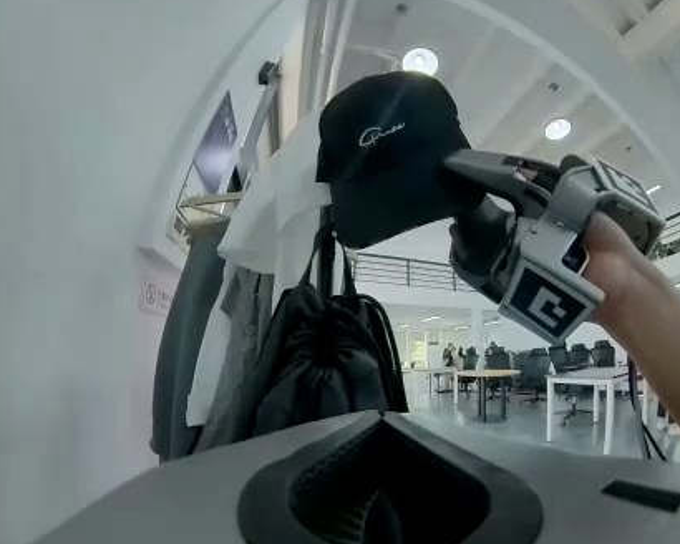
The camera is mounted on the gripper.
Determine whether the spot at (281, 269) or the spot at (587, 189) is closer to the camera.
The spot at (587, 189).

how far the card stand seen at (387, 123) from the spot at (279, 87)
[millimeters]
I'd need a view that shows the card stand, and this one doesn't.

Which is farther out, the spot at (188, 324) or the cap seen at (378, 168)?
The spot at (188, 324).

